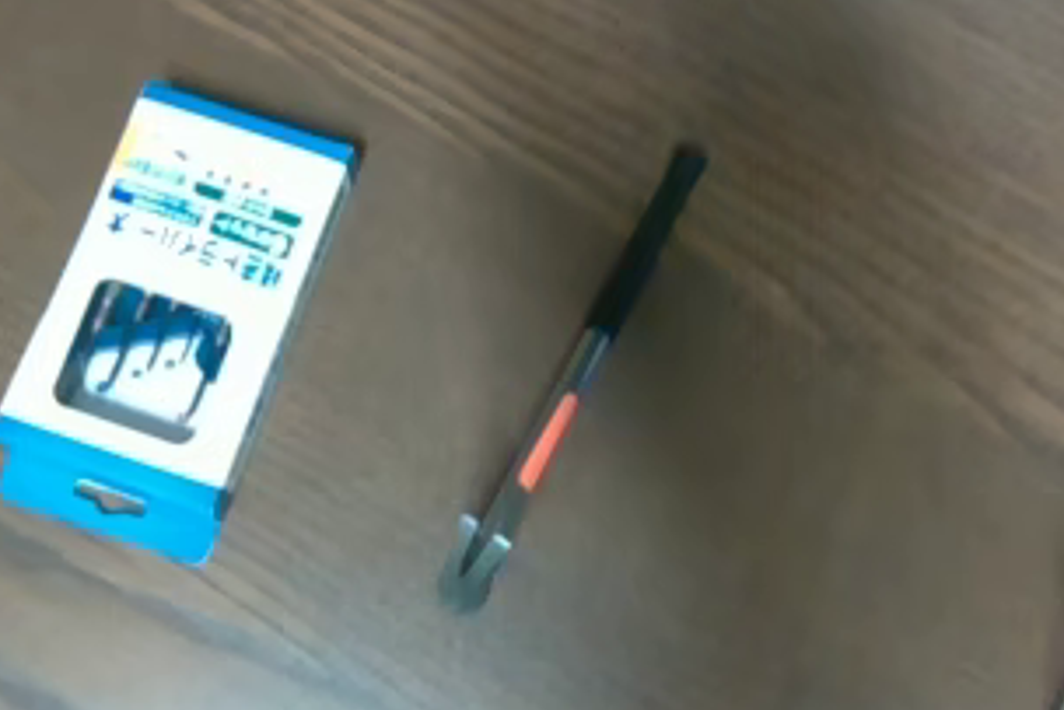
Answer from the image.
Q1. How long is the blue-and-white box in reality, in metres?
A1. 0.151

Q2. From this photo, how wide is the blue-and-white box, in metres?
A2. 0.078

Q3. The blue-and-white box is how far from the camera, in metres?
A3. 0.378

